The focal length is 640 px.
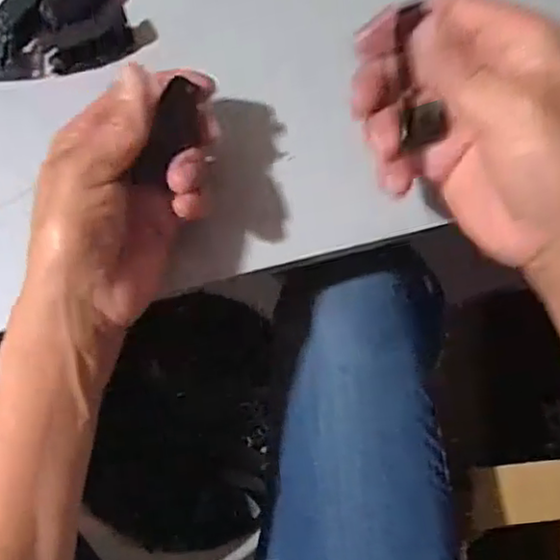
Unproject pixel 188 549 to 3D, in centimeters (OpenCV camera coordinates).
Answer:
(-9.5, 28.6, 63.6)

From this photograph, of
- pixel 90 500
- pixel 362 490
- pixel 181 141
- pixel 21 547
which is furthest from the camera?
pixel 90 500

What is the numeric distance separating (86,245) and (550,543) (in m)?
0.554

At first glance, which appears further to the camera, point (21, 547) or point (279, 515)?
point (279, 515)

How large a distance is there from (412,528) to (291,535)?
78mm

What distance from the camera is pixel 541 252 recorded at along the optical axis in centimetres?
30.1

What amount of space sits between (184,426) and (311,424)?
29.1 centimetres

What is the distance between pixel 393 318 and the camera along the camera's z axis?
1.301 ft

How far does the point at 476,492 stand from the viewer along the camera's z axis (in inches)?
19.56

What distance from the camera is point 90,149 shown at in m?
0.282

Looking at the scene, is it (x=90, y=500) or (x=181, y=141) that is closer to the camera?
(x=181, y=141)

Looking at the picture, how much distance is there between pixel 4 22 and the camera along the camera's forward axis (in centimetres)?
35.5

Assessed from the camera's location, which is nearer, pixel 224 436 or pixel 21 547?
pixel 21 547

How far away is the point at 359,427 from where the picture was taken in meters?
0.392

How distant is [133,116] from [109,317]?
88mm

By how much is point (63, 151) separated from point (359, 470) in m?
0.250

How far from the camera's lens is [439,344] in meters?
0.506

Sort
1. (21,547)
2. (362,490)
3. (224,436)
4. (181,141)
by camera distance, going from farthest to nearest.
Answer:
(224,436), (362,490), (181,141), (21,547)

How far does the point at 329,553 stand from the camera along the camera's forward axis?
39.9cm

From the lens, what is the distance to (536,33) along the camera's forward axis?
11.72 inches

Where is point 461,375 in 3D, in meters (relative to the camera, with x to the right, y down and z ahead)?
(0.133, 0.074, 0.501)

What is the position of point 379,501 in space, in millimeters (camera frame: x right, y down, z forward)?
(62, 138, 393)
